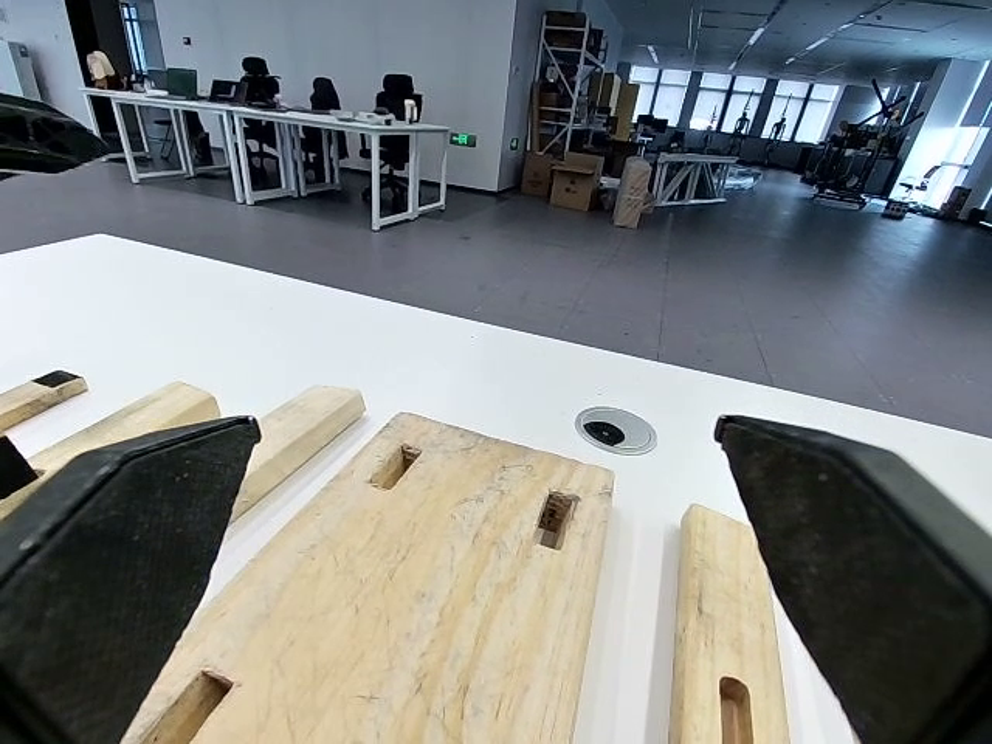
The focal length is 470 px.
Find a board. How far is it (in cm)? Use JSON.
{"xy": [729, 690], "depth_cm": 17.9}
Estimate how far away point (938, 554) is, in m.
0.05
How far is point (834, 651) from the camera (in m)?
0.06
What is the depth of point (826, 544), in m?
0.07
